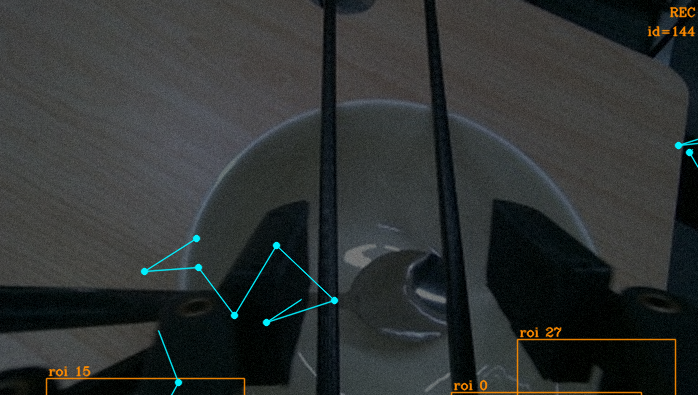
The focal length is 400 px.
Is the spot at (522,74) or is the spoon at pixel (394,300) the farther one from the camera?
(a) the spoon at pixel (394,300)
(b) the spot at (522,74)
(b)
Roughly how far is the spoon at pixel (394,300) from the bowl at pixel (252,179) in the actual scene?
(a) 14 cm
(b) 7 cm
(b)
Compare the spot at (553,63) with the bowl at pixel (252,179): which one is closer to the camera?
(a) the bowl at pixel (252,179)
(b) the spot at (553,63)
(a)
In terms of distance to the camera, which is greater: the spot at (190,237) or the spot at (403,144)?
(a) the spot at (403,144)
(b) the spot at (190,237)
(a)
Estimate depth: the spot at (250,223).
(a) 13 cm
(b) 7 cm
(a)
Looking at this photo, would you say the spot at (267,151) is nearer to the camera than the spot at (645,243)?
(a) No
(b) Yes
(b)
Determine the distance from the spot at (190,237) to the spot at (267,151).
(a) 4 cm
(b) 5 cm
(a)
